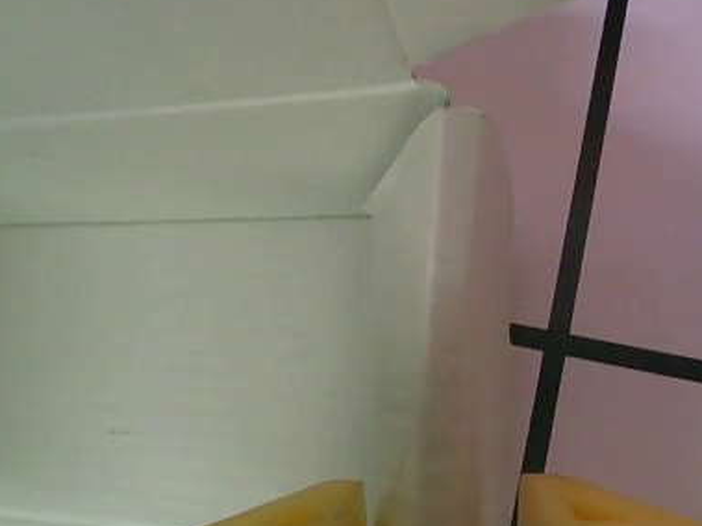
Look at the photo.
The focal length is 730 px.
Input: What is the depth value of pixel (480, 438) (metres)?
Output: Its depth is about 0.095 m.
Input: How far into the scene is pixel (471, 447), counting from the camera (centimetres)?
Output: It's 9.4 cm away.
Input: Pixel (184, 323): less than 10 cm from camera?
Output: No.
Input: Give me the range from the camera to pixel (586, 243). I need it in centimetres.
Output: Pixel (586, 243) sits about 13.3 cm away.
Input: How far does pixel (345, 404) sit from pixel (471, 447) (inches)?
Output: That's roughly 1.9 in.
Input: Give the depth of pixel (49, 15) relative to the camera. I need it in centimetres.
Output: 9.1 cm from the camera.
